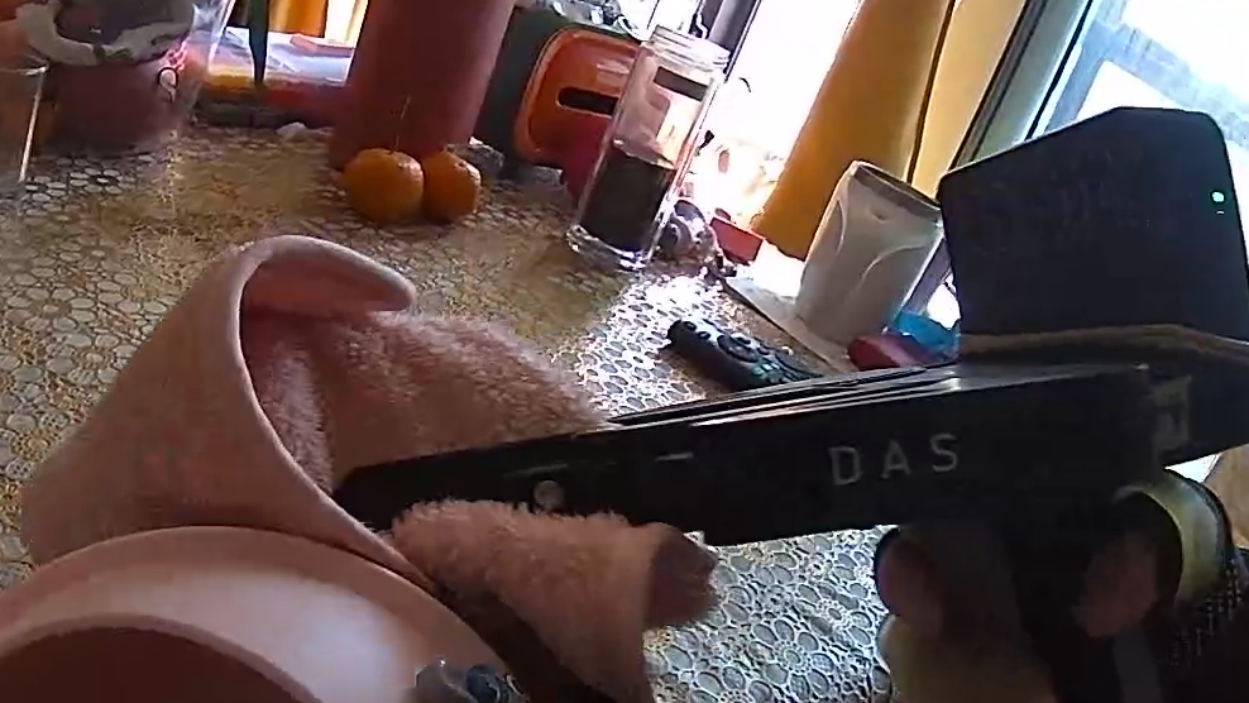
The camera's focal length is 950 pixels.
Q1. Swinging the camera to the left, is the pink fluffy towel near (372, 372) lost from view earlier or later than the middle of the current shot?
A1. later

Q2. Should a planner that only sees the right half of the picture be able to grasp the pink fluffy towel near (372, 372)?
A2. no

